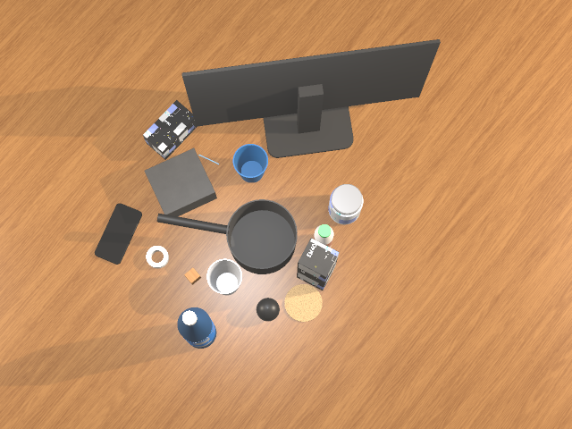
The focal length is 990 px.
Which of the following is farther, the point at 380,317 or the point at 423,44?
the point at 380,317

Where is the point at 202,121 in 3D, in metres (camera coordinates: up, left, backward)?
(0.226, 0.202, -2.394)

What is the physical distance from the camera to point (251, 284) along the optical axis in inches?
95.80

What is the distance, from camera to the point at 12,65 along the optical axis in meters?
2.561

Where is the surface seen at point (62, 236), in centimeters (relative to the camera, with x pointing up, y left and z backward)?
(-5.4, 55.6, -246.0)

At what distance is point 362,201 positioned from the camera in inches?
93.88

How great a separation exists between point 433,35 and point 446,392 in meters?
0.918

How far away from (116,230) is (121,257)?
71mm

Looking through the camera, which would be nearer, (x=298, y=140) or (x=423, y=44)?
(x=423, y=44)

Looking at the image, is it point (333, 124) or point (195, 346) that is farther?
point (333, 124)

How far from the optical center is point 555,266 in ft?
8.018

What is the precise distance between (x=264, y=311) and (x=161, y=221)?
32.5 centimetres

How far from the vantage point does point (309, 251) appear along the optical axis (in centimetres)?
224.2

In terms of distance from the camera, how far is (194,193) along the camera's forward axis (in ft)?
7.935

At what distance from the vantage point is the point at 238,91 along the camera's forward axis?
2.231 metres

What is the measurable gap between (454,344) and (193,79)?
0.900m

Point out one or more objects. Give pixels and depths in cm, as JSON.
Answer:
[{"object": "coaster", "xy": [303, 302], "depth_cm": 241.9}, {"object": "cup", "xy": [250, 163], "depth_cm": 249.9}]

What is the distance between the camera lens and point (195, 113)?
2.337m
